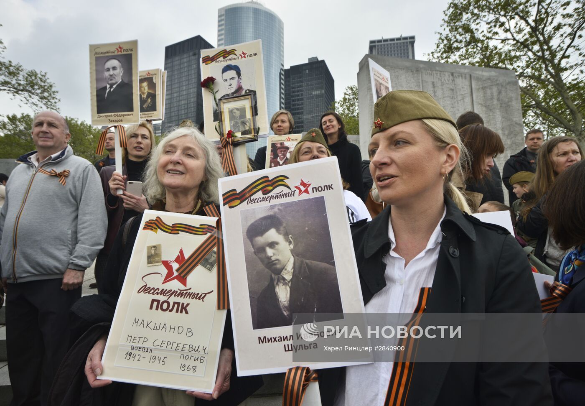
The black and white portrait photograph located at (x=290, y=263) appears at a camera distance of 37.5 in.
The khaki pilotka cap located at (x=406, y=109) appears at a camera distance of 38.4 in.
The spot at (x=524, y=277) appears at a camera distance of 34.7 in.
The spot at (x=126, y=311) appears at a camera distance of 41.8 in.
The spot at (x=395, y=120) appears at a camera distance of 38.4 in.
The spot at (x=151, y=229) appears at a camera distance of 44.4 in.
